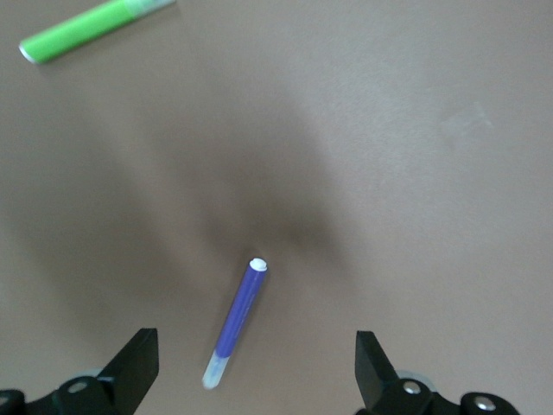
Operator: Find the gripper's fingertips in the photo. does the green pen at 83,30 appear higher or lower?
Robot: higher
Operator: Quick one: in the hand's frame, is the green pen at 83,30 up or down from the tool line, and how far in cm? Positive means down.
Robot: -19.4
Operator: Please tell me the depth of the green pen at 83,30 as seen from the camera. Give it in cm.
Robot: 25.9
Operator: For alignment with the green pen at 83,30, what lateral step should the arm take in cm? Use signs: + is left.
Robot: 14.2
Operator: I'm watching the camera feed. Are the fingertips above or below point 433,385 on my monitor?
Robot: above
